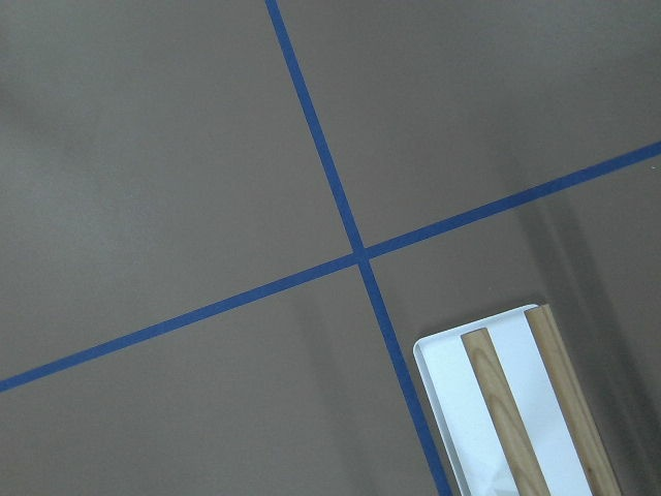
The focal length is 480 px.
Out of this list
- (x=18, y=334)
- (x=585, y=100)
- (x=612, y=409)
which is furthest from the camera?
(x=18, y=334)

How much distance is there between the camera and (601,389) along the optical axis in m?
0.37

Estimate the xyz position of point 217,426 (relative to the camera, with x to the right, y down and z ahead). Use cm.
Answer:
(-9.7, 15.0, 41.0)

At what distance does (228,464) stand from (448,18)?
0.43 m

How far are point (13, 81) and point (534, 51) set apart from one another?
20.09 inches

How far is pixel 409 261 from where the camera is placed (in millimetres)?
404

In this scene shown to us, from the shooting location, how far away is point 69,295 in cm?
45.0

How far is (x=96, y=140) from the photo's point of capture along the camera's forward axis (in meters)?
0.47

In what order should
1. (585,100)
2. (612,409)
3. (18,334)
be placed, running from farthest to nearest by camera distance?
(18,334), (585,100), (612,409)

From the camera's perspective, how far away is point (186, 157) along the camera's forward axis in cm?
45.1

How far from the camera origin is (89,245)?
454mm

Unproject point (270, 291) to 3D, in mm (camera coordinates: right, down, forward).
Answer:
(-53, 36, 419)

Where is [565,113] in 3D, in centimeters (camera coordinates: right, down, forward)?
(19.6, -11.5, 40.1)

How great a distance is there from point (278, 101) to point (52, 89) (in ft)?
0.79

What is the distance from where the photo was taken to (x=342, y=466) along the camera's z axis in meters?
0.39

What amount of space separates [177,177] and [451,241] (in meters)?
0.26

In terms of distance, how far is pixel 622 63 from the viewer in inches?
15.72

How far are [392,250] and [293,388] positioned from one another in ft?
0.47

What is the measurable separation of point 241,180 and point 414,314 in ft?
0.64

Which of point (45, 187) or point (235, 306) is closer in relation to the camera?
point (235, 306)

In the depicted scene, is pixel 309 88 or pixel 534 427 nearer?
pixel 534 427

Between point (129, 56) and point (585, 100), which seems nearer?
point (585, 100)

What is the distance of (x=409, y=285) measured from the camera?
0.40 meters
